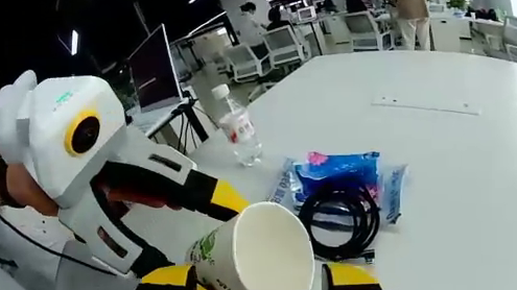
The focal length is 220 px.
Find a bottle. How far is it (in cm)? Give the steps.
Pixel: (236, 126)
Opposite edges: (220, 84), (252, 165)
Size in pixels = sqrt((252 - 220)^2 + (165 - 84)^2) = 87 px
Real size ≈ 17.7 cm
Distance = focal length * real size / size in pixels = 220 * 17.7 / 87 = 44.8 cm
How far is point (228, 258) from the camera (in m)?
0.108
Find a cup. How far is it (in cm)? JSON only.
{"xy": [257, 258], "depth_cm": 11.1}
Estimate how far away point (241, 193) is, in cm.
40.6
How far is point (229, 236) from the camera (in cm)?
11.4
